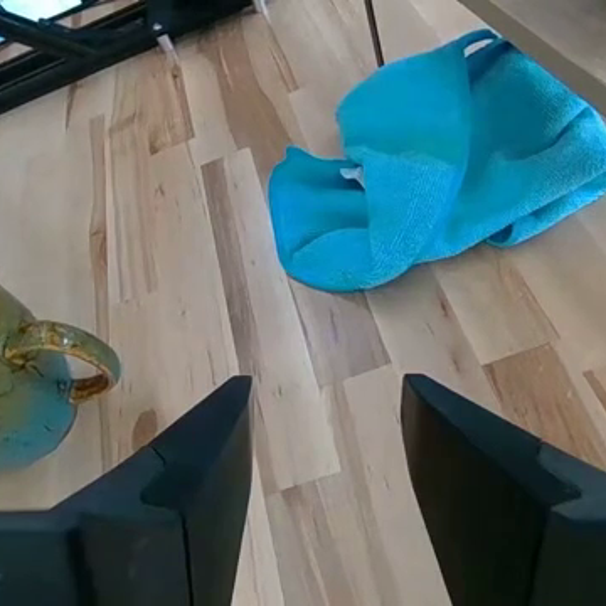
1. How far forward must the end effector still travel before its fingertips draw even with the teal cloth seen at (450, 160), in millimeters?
About 261 millimeters
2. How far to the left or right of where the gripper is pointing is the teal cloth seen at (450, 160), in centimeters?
Right: 9.4 centimeters
